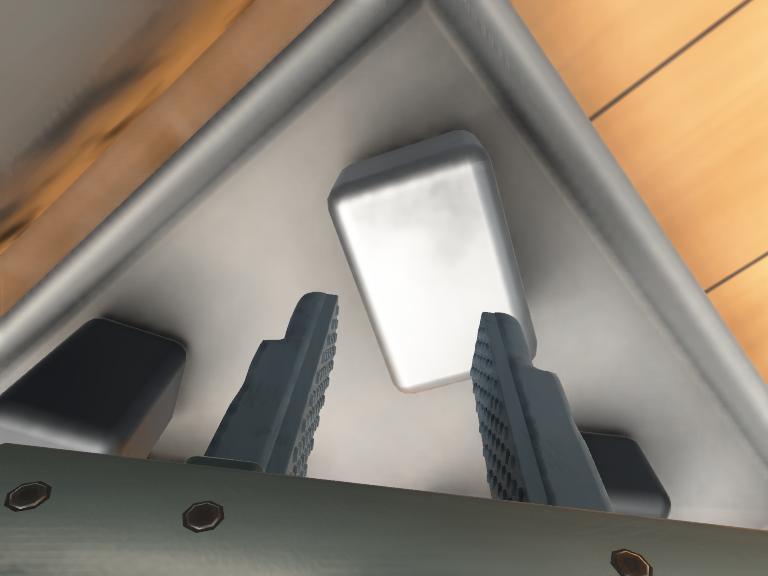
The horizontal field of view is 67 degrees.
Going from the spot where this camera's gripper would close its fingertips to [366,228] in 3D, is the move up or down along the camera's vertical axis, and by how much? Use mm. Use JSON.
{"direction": "up", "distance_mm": 34}

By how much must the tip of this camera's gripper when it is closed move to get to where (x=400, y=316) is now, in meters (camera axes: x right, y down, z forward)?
(0.000, -0.002, 0.051)

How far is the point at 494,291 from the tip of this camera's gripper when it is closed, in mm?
58

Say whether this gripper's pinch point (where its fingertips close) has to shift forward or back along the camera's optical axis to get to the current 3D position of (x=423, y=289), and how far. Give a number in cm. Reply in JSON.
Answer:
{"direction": "forward", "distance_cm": 4.7}

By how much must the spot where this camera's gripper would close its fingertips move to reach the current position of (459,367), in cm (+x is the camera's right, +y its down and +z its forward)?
(2.3, 1.8, 5.8)

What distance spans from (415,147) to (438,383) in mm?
92

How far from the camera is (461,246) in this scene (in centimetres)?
20.3

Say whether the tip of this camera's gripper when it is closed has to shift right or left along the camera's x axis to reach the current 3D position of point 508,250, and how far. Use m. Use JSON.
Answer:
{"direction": "right", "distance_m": 0.038}

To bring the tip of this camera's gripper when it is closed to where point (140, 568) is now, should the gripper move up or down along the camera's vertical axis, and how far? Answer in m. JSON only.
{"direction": "down", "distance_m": 0.017}

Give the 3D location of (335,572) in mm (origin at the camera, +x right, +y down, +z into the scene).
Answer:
(-5, 31, 62)

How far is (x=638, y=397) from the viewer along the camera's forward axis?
0.924 feet

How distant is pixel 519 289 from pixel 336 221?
0.071 metres

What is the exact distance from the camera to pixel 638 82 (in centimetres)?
23.4

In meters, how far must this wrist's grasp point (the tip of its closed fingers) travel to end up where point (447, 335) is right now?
0.056

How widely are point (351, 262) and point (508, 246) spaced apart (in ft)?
0.186

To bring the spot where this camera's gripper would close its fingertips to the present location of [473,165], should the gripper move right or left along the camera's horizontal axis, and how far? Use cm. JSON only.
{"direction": "right", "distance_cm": 2.4}

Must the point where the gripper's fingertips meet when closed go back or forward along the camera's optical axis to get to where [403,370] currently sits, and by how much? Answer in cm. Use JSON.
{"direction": "forward", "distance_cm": 6.0}

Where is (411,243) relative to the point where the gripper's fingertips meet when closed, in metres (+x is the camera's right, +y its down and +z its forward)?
(0.003, -0.029, 0.040)

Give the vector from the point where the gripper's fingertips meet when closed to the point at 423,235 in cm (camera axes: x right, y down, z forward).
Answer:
(0.8, -3.1, 3.9)

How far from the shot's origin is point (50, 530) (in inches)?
2.51
